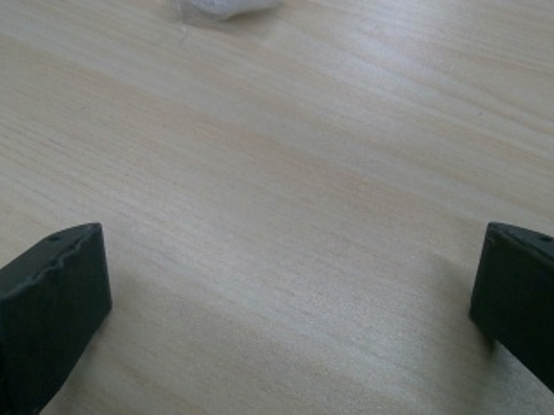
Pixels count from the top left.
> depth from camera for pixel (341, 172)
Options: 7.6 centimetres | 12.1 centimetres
12.1 centimetres
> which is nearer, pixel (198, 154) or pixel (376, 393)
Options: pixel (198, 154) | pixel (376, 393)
pixel (376, 393)
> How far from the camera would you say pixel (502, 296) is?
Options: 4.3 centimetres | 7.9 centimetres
7.9 centimetres
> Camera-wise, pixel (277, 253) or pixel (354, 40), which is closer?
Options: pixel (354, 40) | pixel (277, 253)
pixel (277, 253)
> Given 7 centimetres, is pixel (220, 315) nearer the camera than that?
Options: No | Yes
No
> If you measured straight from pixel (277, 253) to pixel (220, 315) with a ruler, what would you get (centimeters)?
2.3 centimetres
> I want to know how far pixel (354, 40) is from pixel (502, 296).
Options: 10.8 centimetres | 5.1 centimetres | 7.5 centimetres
10.8 centimetres
